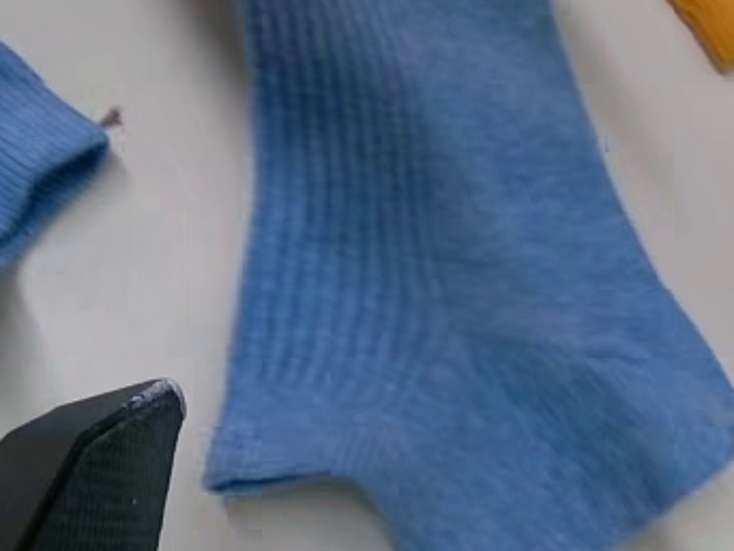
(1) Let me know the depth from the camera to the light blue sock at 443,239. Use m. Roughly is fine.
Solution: Its depth is about 0.17 metres.
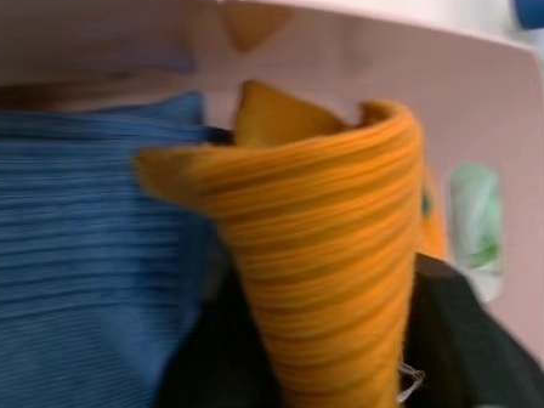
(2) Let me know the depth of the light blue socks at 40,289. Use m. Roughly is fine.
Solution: Its depth is about 0.11 metres.
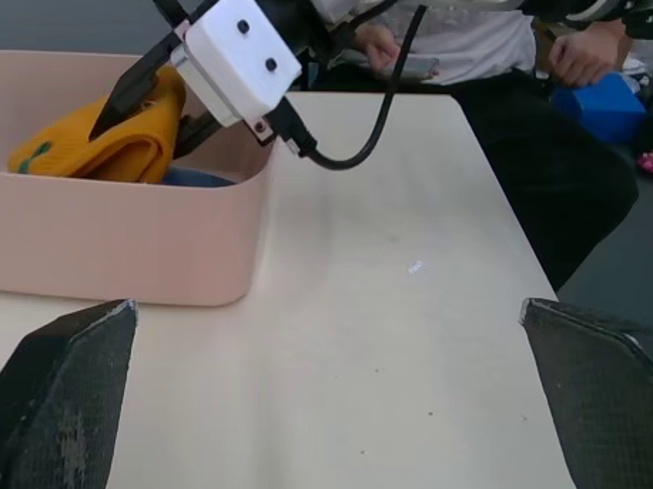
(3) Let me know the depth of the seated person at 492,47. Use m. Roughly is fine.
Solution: Its depth is about 1.06 metres.
